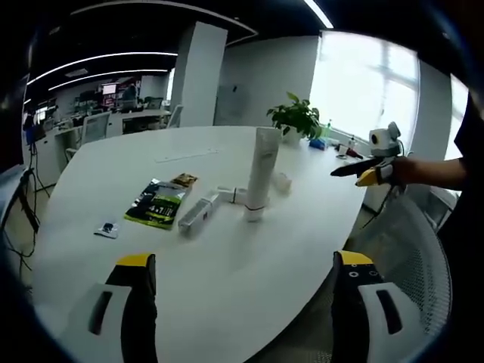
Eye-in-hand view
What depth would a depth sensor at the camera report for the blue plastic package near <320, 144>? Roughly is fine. 115 cm
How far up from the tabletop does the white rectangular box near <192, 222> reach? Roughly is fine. 3 cm
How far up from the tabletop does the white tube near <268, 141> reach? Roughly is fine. 18 cm
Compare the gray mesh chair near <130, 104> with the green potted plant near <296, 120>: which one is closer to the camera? the green potted plant
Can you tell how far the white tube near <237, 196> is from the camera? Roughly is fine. 36 cm
